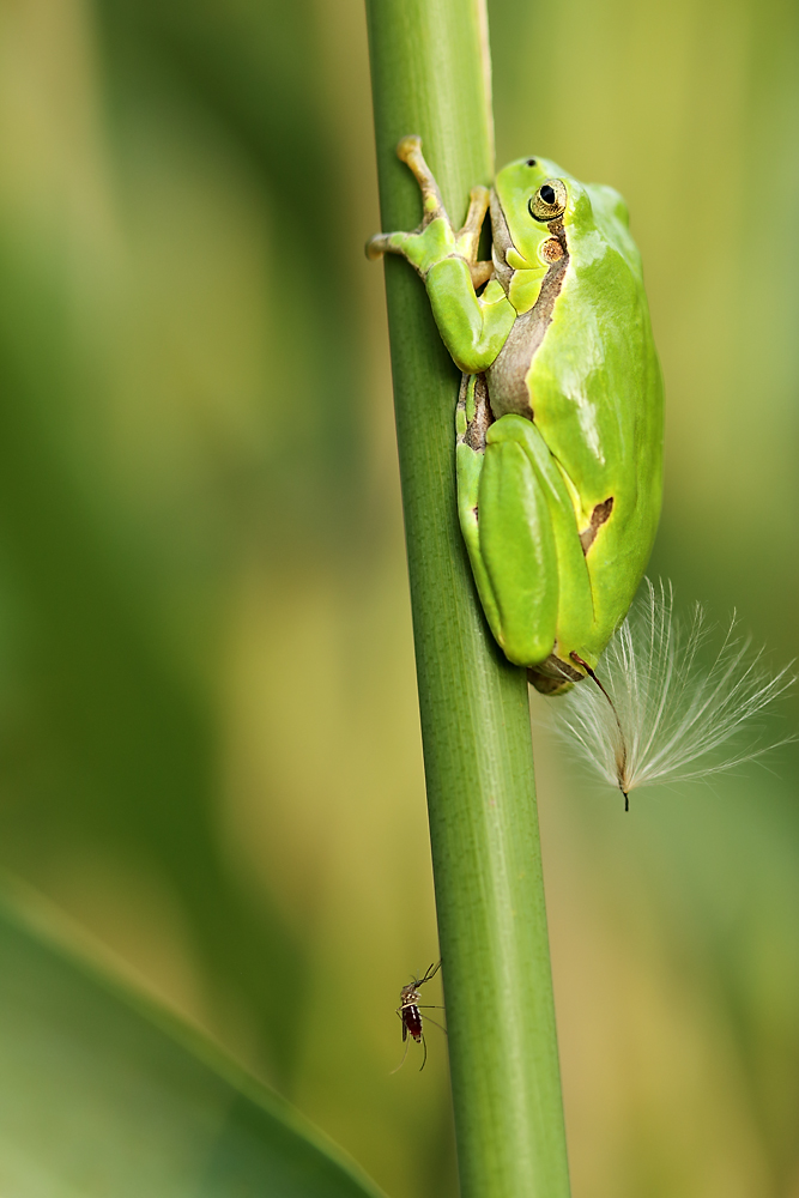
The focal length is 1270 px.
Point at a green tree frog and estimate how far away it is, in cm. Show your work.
Position in the image: (544, 405)
Opposite edges: (520, 161), (577, 678)
Span in pixels = √((577 − 520)² + (678 − 161)²) = 520 px
Physical span ≈ 3.8 cm
Depth = focal length × physical span ÷ span in pixels = 1270 × 3.8 ÷ 520 = 9.3 cm
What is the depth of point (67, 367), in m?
0.13
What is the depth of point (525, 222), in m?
0.09
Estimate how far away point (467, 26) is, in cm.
7.9
